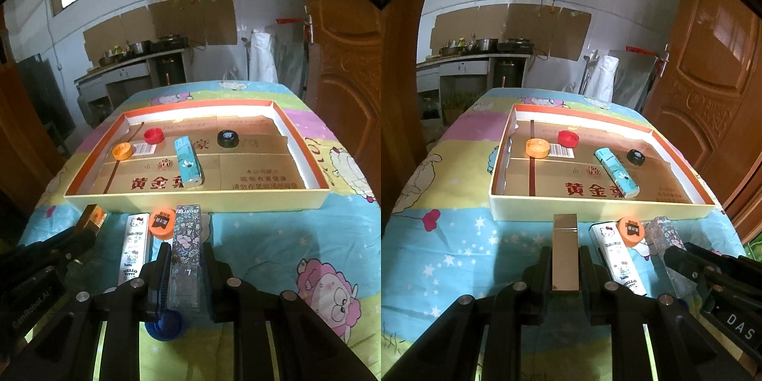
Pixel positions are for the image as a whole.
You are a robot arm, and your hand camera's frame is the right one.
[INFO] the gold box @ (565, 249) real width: 1.8 cm
